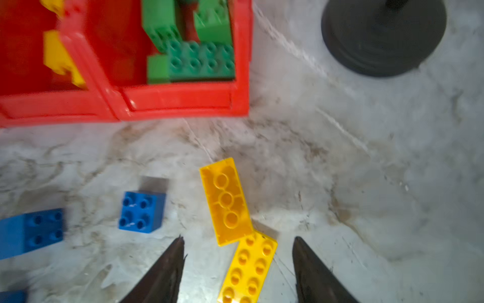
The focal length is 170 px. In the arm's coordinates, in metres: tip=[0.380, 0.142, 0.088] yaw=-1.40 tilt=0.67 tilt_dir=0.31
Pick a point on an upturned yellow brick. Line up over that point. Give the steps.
Upturned yellow brick: pixel (224, 201)
Spot straight below the gripper: (242, 226)
Error right in the picture ≈ -0.015 m
Error up in the picture ≈ 0.019 m
Picture right, in the arm's axes = (cos(yaw), sin(yaw)) = (cos(-1.40), sin(-1.40)) = (0.170, -0.985)
Picture up, in the arm's axes = (-sin(yaw), cos(yaw)) = (0.985, 0.170)
Move = error right × picture right + error up × picture up = -0.015 × (0.170, -0.985) + 0.019 × (0.985, 0.170) = (0.016, 0.018) m
New position = tip + move = (0.380, 0.142) + (0.016, 0.018) = (0.396, 0.160) m
Distance to move = √(0.016² + 0.018²) = 0.024 m
Lined up to begin with (within 0.02 m)? 0.024 ≥ 0.02, so no
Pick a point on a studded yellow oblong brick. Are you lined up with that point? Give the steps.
Studded yellow oblong brick: pixel (248, 267)
Spot straight below the gripper: (242, 226)
Error right in the picture ≈ 0.004 m
Error up in the picture ≈ -0.034 m
Picture right, in the arm's axes = (cos(yaw), sin(yaw)) = (cos(-1.40), sin(-1.40)) = (0.170, -0.985)
Picture up, in the arm's axes = (-sin(yaw), cos(yaw)) = (0.985, 0.170)
Move = error right × picture right + error up × picture up = 0.004 × (0.170, -0.985) + (-0.034) × (0.985, 0.170) = (-0.033, -0.010) m
New position = tip + move = (0.380, 0.142) + (-0.033, -0.010) = (0.347, 0.132) m
Distance to move = √((-0.033)² + (-0.010)²) = 0.034 m
Lined up (within 0.02 m)? 0.034 ≥ 0.02, so no
